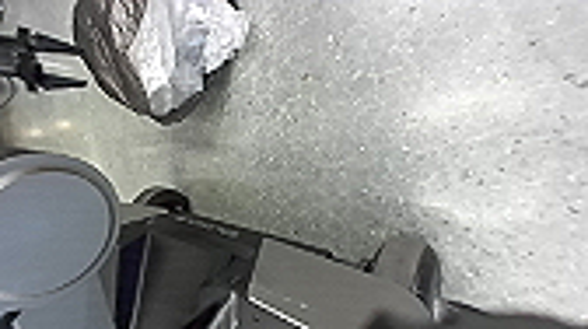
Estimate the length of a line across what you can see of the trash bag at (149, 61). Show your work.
Real size ~ 29.5 cm
Edges: (85, 61), (225, 61)
Size in the image = 225 - 85 = 140 px
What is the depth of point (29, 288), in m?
0.265
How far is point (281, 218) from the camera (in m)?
0.632
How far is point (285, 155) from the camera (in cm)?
61.1
